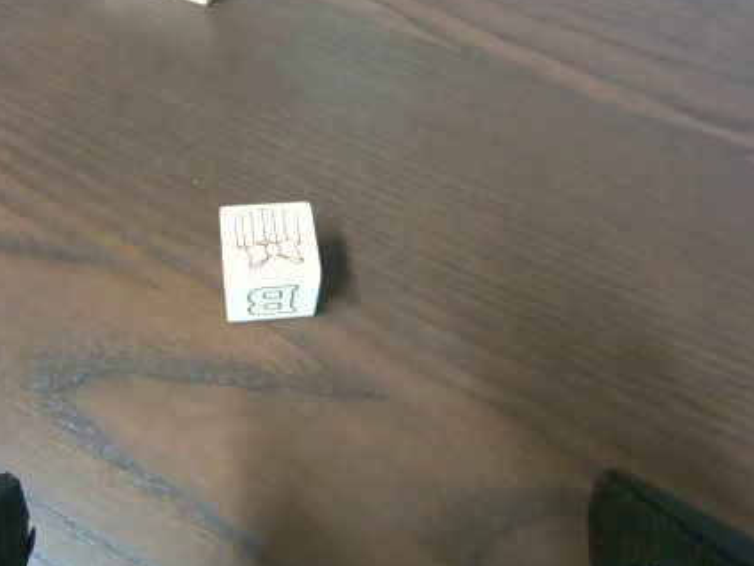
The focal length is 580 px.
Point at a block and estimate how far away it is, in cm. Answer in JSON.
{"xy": [271, 250], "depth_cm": 18.3}
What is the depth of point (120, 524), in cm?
17.0
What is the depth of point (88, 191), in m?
0.225
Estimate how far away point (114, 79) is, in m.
0.253
